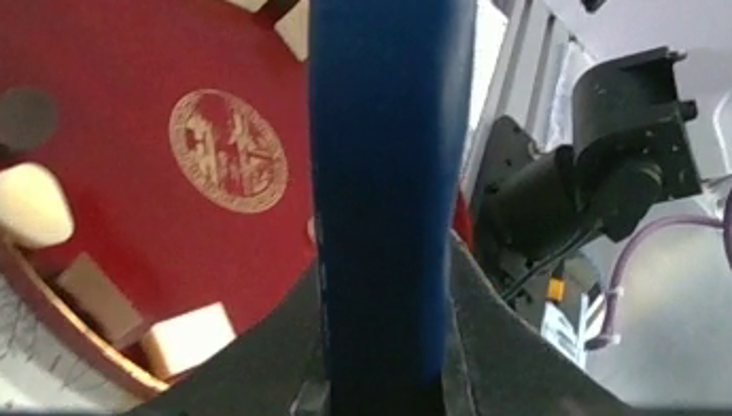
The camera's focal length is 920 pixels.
Q1. What is the distance between the camera and the surface at x=334, y=200?
(a) 70mm (b) 140mm (c) 99mm
A1. a

Q2. What is the distance between the camera and the surface at x=266, y=389?
(a) 84mm (b) 158mm (c) 44mm
A2. a

Q3. What is the distance between the camera and the surface at x=274, y=141?
(a) 494mm (b) 817mm (c) 2229mm (d) 1349mm
A3. a

Q4. What is the distance between the camera and the surface at x=242, y=364?
(a) 90mm (b) 153mm (c) 53mm
A4. a

Q5. What is the distance between the camera and the surface at x=85, y=94?
(a) 197mm (b) 420mm (c) 92mm
A5. b

Q6. What is the distance between the camera and the surface at x=652, y=393?
(a) 2439mm (b) 1246mm (c) 637mm
A6. c

